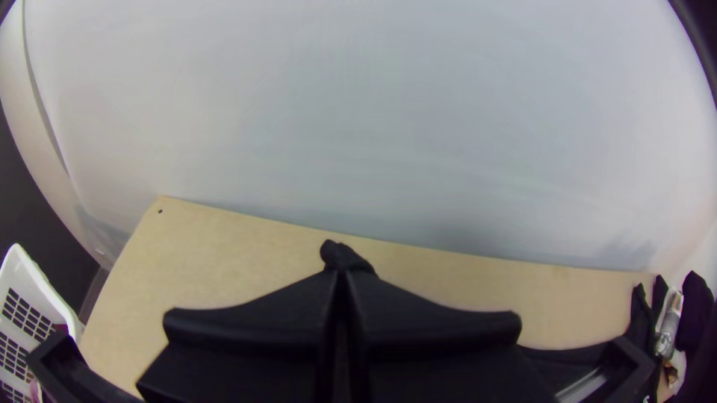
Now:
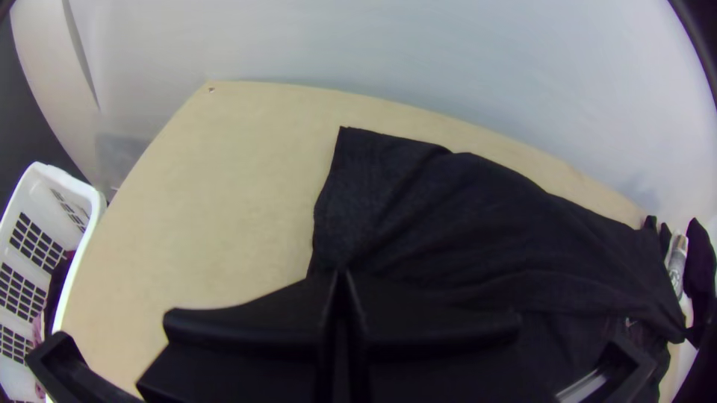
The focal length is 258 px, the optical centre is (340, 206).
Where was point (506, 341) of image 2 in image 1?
on the gripper
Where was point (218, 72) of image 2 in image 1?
[166, 190]
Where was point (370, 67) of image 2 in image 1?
[317, 196]
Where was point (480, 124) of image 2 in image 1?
[450, 240]
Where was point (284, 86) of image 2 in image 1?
[229, 216]
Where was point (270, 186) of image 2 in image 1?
hidden
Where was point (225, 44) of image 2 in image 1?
[166, 164]
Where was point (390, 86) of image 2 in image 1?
[342, 214]
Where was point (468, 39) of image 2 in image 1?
[434, 156]
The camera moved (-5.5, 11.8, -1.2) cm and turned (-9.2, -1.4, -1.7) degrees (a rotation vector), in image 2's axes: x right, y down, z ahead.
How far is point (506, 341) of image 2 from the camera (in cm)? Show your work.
In image 1: it moves with the camera, so can't triangulate
Estimated depth ≈ 3.8 cm
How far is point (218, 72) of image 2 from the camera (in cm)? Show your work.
In image 1: (166, 190)
Lens distortion: too large to triangulate
Estimated depth ≈ 31.0 cm
